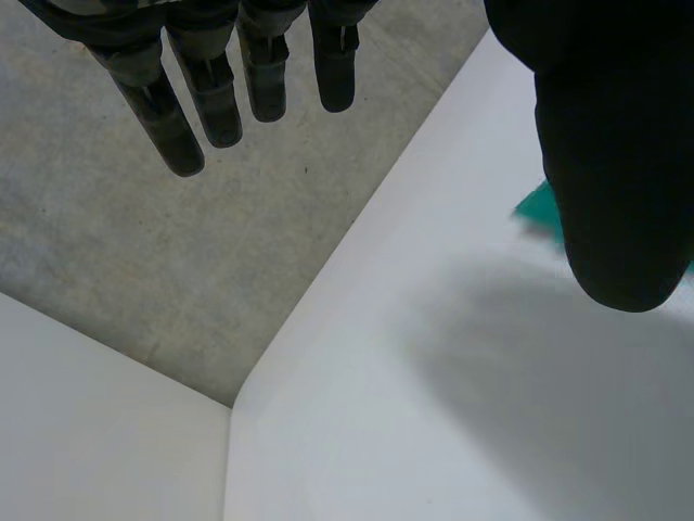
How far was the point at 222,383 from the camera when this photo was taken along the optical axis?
64.7cm

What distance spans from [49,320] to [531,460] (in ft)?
1.949

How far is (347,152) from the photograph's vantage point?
0.609m

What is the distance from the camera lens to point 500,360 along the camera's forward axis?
23.9 cm

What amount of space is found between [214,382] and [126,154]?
1.136ft

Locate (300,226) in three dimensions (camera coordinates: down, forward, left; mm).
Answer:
(-55, 618, 68)

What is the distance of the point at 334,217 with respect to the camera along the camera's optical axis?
626 millimetres

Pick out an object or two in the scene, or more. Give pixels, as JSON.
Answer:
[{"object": "green towel", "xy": [537, 207]}]

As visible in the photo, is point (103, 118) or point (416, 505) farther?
point (103, 118)

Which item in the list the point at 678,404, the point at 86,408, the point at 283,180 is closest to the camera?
the point at 678,404

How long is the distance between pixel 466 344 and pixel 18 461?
14.86 inches

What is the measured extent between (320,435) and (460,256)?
195mm

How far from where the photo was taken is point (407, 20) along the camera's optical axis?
58.7 centimetres

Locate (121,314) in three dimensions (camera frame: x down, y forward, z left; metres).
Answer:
(0.070, 0.593, 0.317)

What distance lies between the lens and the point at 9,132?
1.692ft

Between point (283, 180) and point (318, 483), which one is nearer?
point (318, 483)

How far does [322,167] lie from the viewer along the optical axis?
0.606m

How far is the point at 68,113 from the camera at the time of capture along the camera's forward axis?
1.721 feet
